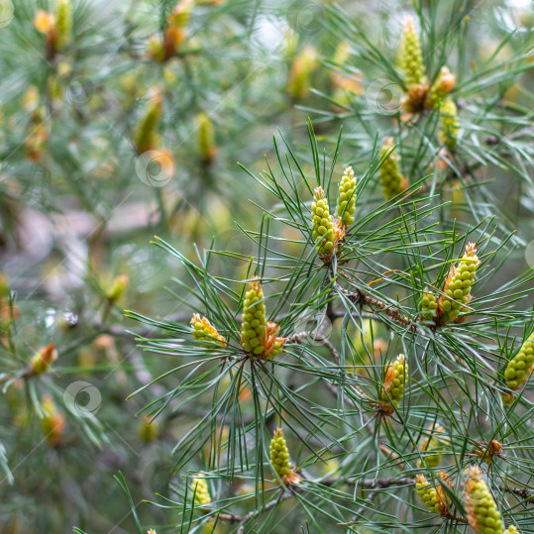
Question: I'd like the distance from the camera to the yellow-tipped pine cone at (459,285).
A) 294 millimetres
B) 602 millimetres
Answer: A)

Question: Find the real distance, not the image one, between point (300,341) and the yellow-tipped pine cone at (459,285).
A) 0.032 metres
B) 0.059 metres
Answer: B)

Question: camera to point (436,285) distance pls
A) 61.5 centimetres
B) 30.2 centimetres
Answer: B)

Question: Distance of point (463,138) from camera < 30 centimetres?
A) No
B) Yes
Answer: A)

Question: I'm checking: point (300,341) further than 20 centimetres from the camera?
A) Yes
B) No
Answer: A)

